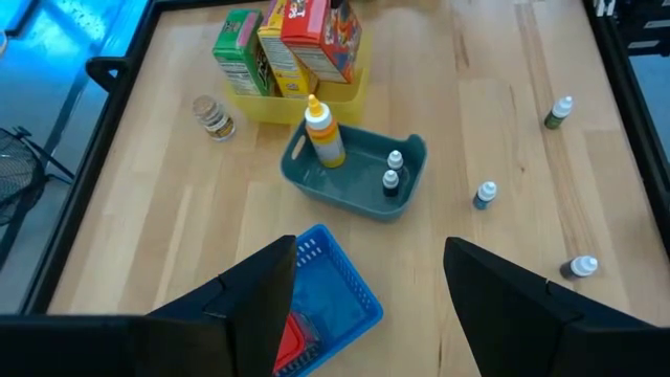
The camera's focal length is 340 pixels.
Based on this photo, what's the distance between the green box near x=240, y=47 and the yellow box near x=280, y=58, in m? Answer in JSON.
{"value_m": 0.050}

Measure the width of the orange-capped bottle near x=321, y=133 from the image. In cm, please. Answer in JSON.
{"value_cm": 3.4}

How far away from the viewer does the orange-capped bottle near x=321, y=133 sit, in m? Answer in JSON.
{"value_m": 0.377}

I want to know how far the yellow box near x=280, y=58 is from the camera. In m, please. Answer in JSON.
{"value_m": 0.416}

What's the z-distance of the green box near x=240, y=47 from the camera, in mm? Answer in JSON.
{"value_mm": 388}

